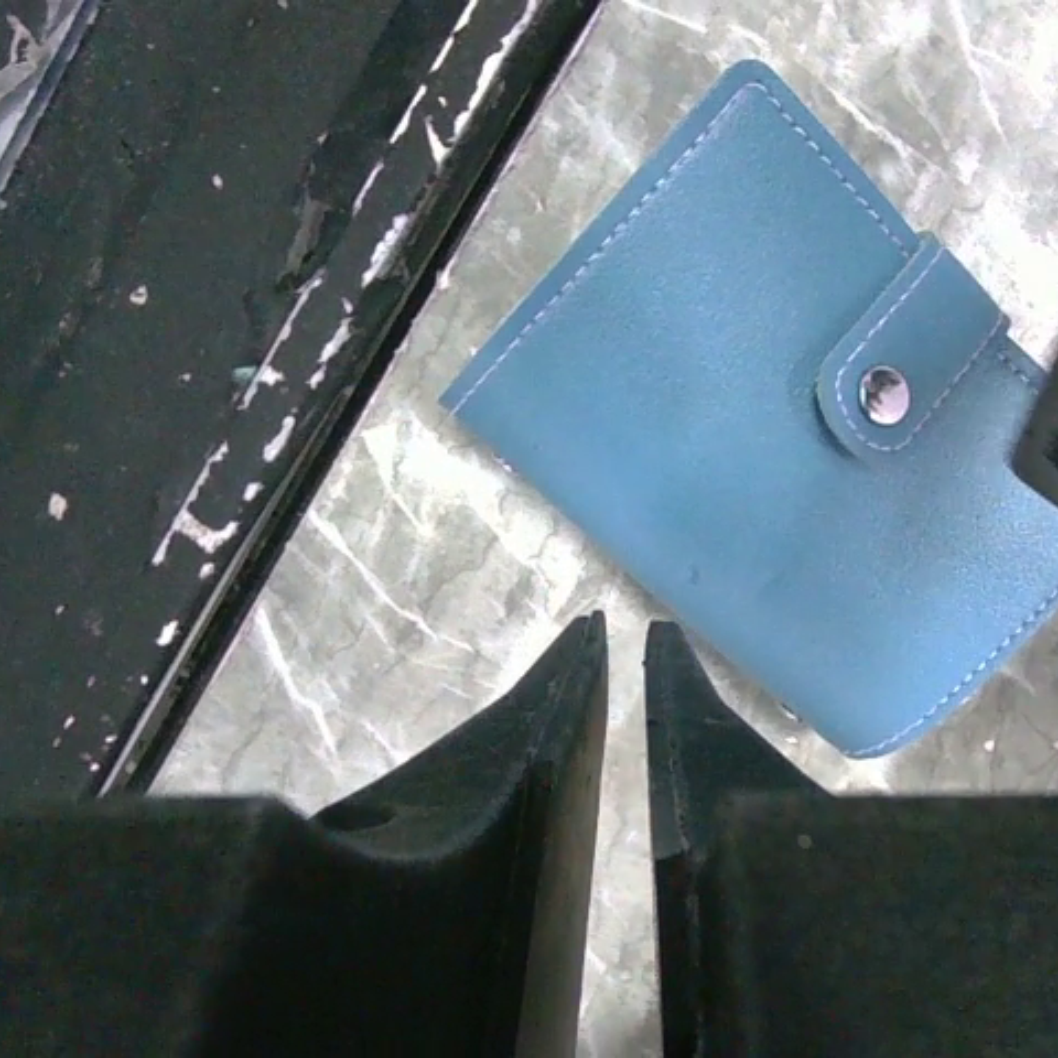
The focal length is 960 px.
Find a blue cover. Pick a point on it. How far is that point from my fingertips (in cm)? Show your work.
Where the fingertips would meet: pixel (621, 645), depth ≈ 14.9 cm
Blue cover: pixel (845, 545), depth ≈ 16.3 cm
Forward = object depth − fingertip depth = 16.3 − 14.9 = 1.4 cm
Right of the fingertips ≈ 3.8 cm
Down from the fingertips ≈ -1.5 cm
Distance = √(forward² + right² + down²) = √(1.4² + 3.8² + (-1.5)²) = 4.3 cm
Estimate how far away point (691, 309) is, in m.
0.151
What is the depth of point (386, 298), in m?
0.174
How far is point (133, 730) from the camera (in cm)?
18.3
